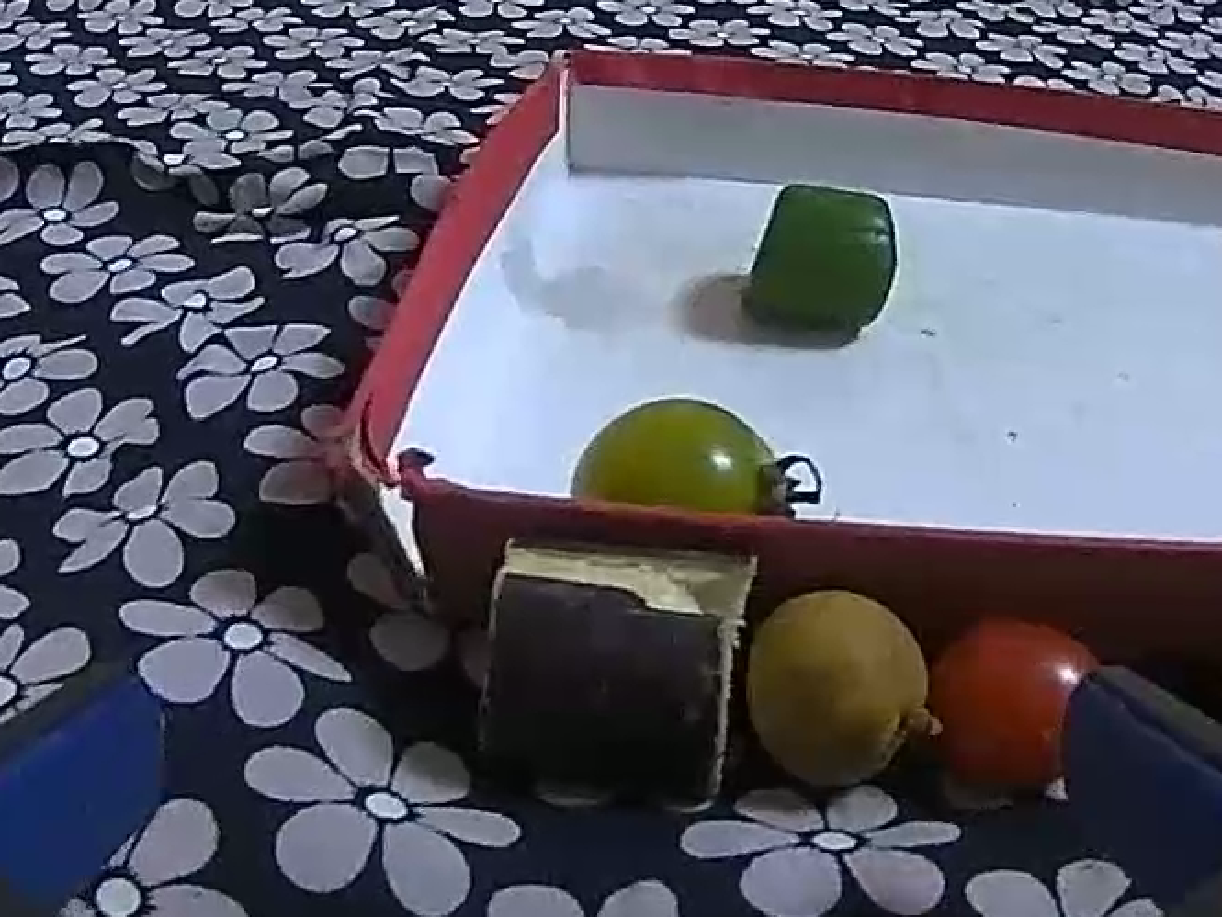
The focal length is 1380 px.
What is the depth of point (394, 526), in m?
0.207
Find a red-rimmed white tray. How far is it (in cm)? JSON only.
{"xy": [1173, 600], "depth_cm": 19.6}
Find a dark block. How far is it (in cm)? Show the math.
Location: (612, 673)
Endpoints: (599, 802), (624, 553)
Apparent size = √((624 - 599)² + (802 - 553)²) = 250 px
Real size ≈ 3.5 cm
Depth = focal length · real size / apparent size = 1380 · 3.5 / 250 = 19.3 cm
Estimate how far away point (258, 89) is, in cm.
45.1
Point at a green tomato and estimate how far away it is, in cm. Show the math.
Location: (680, 456)
Endpoints: (589, 444), (770, 465)
Apparent size = √((770 - 589)² + (465 - 444)²) = 182 px
Real size ≈ 2.9 cm
Depth = focal length · real size / apparent size = 1380 · 2.9 / 182 = 22.0 cm
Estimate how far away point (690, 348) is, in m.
0.300
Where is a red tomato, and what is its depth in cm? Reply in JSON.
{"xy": [1011, 701], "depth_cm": 18.8}
